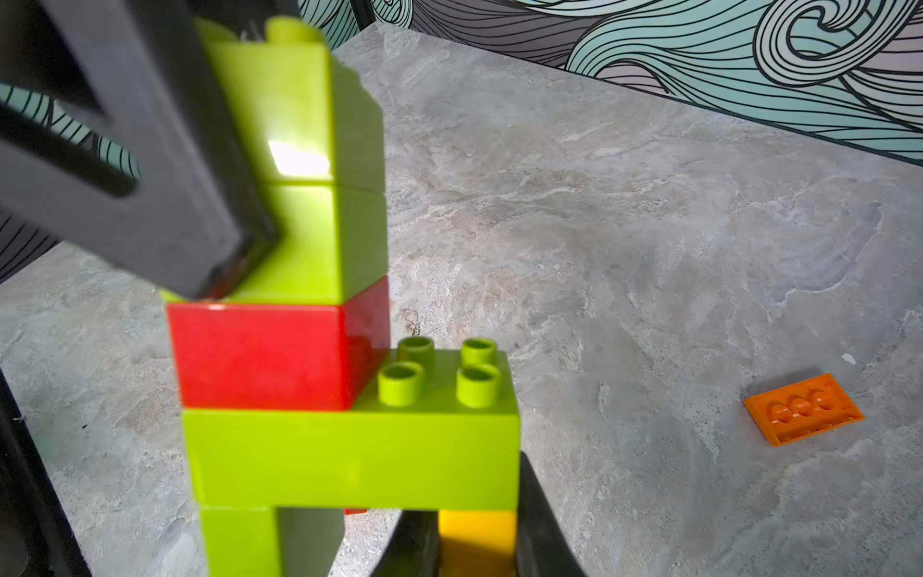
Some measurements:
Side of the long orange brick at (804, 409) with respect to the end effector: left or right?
Right
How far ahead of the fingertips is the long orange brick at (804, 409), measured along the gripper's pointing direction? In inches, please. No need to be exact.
Roughly 4 in
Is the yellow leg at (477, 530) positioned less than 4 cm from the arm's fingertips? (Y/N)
Y
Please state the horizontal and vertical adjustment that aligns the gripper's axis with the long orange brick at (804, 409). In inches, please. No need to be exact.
10 in right, 4 in down
